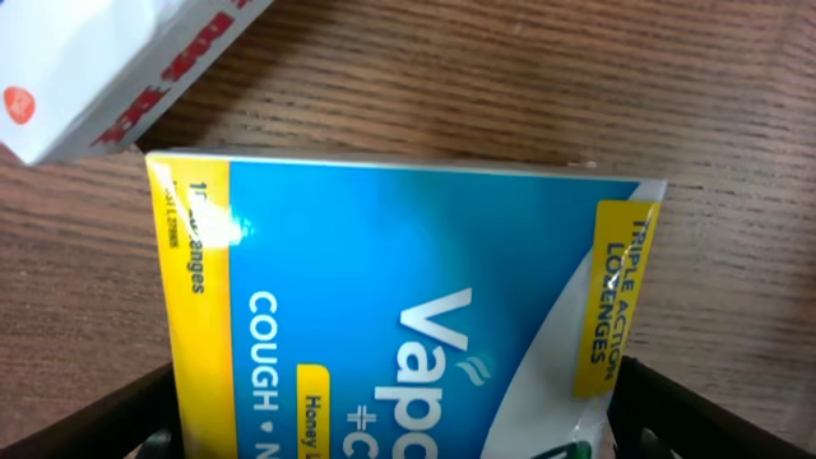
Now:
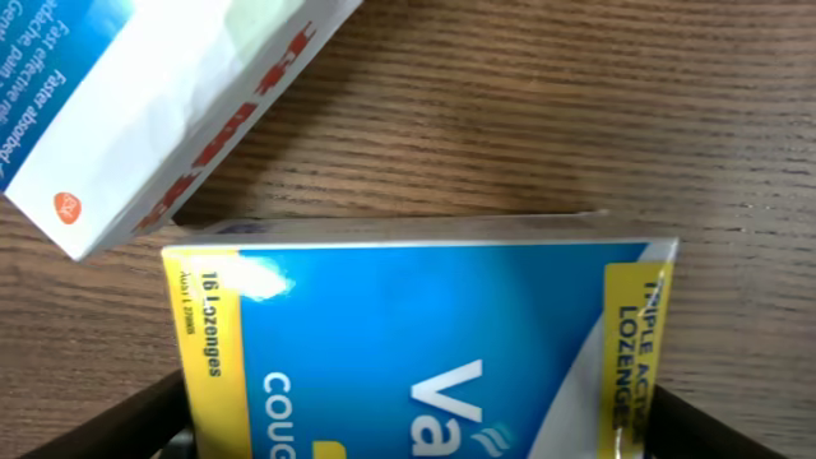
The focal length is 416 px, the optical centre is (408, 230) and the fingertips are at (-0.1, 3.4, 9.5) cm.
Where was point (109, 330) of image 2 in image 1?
[64, 262]
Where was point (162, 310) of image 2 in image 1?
[124, 243]
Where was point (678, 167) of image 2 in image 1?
[650, 123]
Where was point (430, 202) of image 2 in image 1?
[408, 142]
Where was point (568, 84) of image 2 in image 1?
[550, 30]
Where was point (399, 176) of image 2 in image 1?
[378, 113]
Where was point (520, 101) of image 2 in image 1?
[504, 44]
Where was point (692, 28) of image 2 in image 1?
out of view
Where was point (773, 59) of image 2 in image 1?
[747, 21]
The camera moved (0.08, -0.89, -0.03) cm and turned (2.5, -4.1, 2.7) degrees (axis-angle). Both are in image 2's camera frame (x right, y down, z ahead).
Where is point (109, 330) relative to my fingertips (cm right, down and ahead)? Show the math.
In image 1: (64, 262)
Lens distortion: small
With the camera's turn undone = (64, 262) rotated by (-2.5, 4.1, -2.7) degrees = (112, 293)
Disparity in y = 293 − 330 = -37 px
Pixels from centre = 293 − 230 = 63 px
Depth = (focal length × move down − pixels from centre × move ahead) ÷ disparity = (416 × (-0.89) − 63 × (-0.03)) ÷ (-37) = (-370.24 − (-1.89)) ÷ (-37) = -368.35 ÷ (-37) = 10.0 cm
Right of the camera = (x − centre x) × depth ÷ focal length = (109 − 408) × 10.0 ÷ 416 = -7.2 cm
Down from the camera = (y − centre y) × depth ÷ focal length = (330 − 230) × 10.0 ÷ 416 = 2.4 cm
From the fingertips = (right, down, depth) − fingertips = (-7.2, 2.4, 10.0) − (-0.1, 3.4, 9.5) = (-7.1, -1.0, 0.5) cm
Would closing now pinch that exact spot? no
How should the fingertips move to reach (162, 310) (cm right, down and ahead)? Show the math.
In image 1: (124, 243)
Lens distortion: small
With the camera's turn undone = (124, 243) rotated by (-2.5, 4.1, -2.7) degrees = (166, 272)
Disparity in y = 272 − 310 = -38 px
Pixels from centre = 272 − 230 = 42 px
Depth = (focal length × move down − pixels from centre × move ahead) ÷ disparity = (416 × (-0.89) − 42 × (-0.03)) ÷ (-38) = (-370.24 − (-1.26)) ÷ (-38) = -368.98 ÷ (-38) = 9.7 cm
Right of the camera = (x − centre x) × depth ÷ focal length = (162 − 408) × 9.7 ÷ 416 = -5.7 cm
Down from the camera = (y − centre y) × depth ÷ focal length = (310 − 230) × 9.7 ÷ 416 = 1.9 cm
From the fingertips = (right, down, depth) − fingertips = (-5.7, 1.9, 9.7) − (-0.1, 3.4, 9.5) = (-5.6, -1.5, 0.2) cm
Would closing now pinch that exact spot? no
